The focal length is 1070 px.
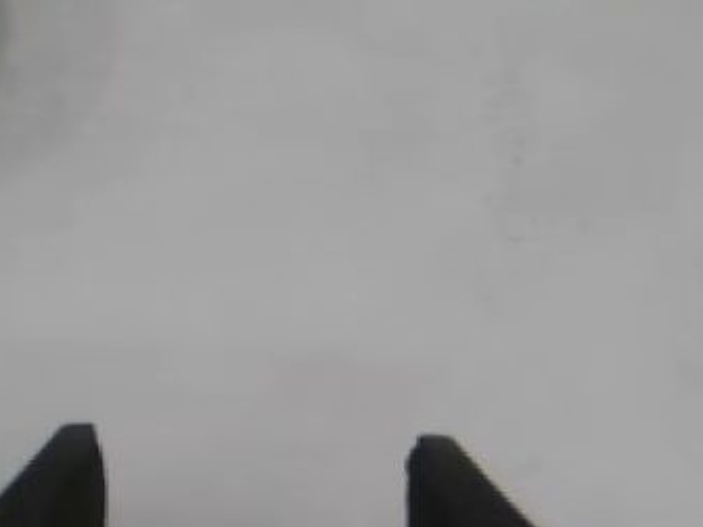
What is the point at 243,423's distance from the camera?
14.12 inches

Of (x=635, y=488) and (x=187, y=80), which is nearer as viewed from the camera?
(x=635, y=488)

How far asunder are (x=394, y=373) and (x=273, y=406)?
0.143 feet

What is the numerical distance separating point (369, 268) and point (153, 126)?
11.2cm

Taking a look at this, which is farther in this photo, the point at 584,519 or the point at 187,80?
the point at 187,80

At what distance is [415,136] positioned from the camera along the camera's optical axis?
1.449ft

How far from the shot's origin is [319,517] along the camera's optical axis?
0.343 m

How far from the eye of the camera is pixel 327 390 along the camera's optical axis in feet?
1.207

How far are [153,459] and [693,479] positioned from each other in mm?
174

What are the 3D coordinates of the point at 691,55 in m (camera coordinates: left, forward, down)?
(-0.146, 0.478, -0.091)

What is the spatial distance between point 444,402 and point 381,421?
2.3 cm

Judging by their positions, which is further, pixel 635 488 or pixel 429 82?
pixel 429 82

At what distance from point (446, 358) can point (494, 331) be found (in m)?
0.021

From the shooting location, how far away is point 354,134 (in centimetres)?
44.1

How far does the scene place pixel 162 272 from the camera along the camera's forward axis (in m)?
0.392

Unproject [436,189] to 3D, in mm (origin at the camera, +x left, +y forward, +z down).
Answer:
(-33, 425, -29)

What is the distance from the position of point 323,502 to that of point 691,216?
18.4 centimetres

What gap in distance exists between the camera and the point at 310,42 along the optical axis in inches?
18.64

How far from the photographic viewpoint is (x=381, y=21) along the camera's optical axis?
48.5cm

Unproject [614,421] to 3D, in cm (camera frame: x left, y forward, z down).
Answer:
(-8.6, 36.8, 5.2)

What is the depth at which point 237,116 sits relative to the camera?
442mm
